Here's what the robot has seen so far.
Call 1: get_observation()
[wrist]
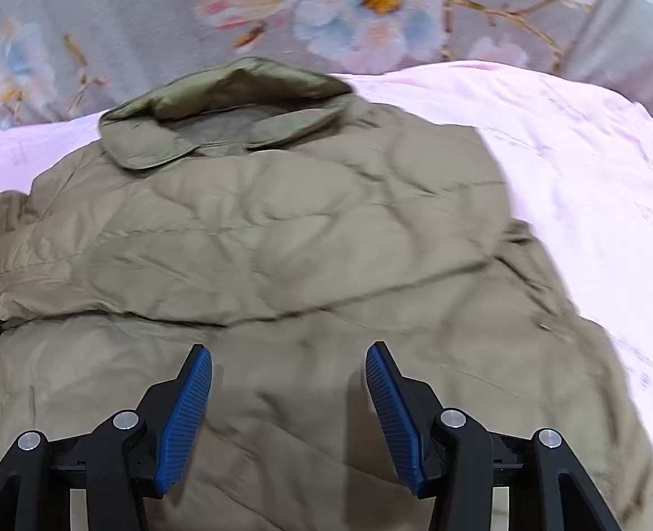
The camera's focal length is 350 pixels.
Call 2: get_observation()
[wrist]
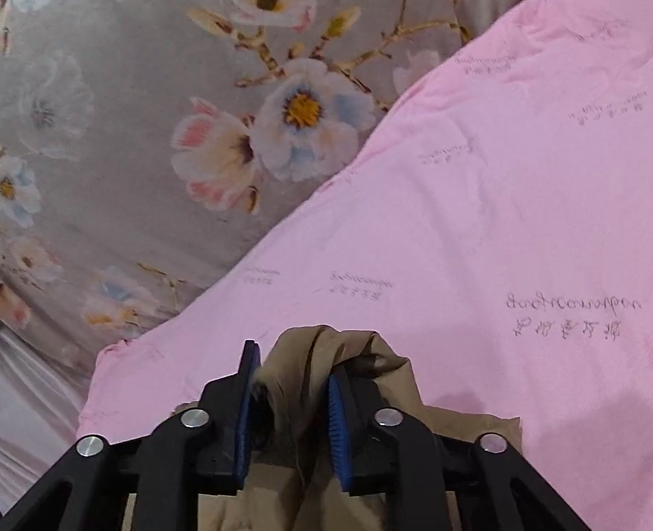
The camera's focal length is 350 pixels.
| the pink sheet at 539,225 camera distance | 24.4 cm |
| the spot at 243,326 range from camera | 52.3 cm |
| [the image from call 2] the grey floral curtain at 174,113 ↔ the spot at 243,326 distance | 37.2 cm |
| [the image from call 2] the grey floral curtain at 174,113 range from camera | 50.0 cm |
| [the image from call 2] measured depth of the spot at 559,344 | 17.4 cm |
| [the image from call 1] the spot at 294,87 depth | 29.4 cm |
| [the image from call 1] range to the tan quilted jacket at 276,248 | 21.3 cm |
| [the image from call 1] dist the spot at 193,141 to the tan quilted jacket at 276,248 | 17.1 cm |
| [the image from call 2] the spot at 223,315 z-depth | 59.7 cm |
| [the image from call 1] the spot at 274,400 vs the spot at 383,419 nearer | The spot at 383,419 |
